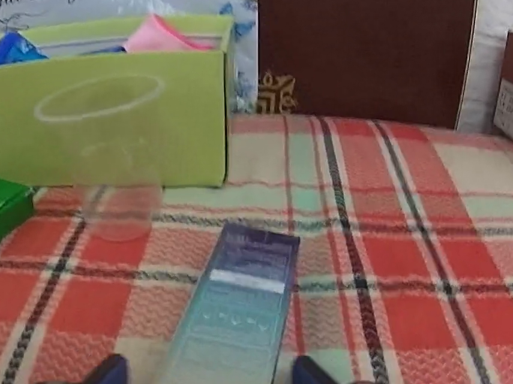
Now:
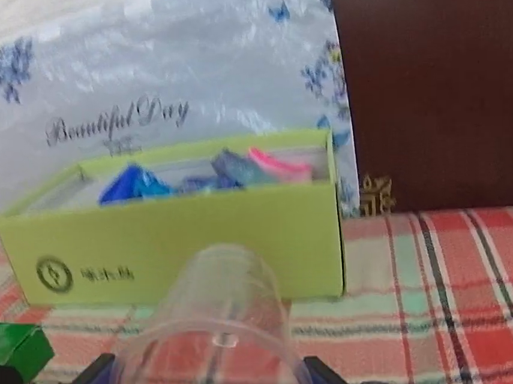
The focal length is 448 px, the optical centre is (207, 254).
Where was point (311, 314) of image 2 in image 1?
[186, 202]
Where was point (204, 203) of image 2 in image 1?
[79, 68]
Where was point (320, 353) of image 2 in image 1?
[191, 243]
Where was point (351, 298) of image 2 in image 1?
[234, 189]
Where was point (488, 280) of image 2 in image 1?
[392, 188]
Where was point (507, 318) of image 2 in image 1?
[412, 229]
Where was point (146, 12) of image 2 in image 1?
out of view
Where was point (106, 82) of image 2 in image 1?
out of view
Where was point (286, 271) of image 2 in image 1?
[161, 151]
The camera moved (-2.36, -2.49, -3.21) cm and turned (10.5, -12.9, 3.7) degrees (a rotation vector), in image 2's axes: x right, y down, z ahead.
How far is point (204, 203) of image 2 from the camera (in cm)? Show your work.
Match in image 1: (79, 68)
Lens distortion: too large to triangulate
Estimated depth ≈ 29.4 cm
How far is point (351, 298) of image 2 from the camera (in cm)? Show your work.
Match in image 1: (234, 189)
Lens distortion: too large to triangulate
Estimated depth ≈ 30.9 cm
